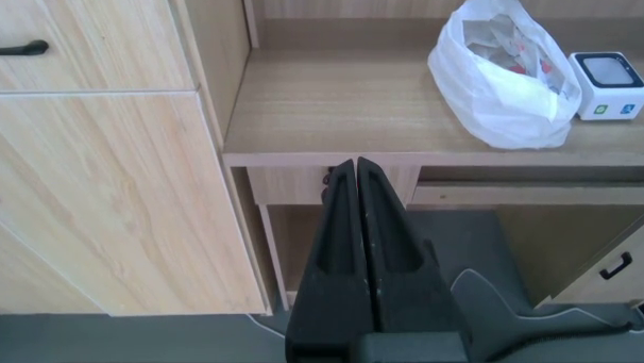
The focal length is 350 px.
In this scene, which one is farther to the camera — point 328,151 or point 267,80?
point 267,80

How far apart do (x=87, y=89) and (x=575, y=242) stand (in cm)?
102.2

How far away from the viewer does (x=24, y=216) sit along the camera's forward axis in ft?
1.846

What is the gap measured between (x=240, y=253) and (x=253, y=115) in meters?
0.280

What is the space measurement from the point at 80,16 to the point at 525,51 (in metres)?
0.656

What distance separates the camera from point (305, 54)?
66.8cm

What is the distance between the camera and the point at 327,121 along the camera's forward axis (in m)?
0.540

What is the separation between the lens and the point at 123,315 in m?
0.849

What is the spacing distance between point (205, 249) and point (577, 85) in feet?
2.234

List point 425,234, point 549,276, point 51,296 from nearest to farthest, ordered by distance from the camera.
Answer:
point 51,296
point 549,276
point 425,234

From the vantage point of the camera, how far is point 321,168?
0.529 metres

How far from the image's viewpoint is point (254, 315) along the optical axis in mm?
937

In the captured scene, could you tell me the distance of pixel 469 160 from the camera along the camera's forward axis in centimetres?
50.8

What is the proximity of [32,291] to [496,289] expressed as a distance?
1.191 meters

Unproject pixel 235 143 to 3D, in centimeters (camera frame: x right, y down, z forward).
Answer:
(-12.6, -5.5, 50.4)

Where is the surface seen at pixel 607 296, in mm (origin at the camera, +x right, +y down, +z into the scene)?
(767, 308, 924)

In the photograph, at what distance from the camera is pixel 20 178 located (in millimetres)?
501

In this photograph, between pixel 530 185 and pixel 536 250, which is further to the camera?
pixel 536 250

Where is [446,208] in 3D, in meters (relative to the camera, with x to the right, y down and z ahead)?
(0.432, 0.094, 1.198)

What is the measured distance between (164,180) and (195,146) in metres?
0.089

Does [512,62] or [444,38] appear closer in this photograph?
[444,38]

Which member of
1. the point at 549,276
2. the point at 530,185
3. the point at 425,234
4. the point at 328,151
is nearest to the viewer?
the point at 328,151

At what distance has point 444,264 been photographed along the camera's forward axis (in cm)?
107.4
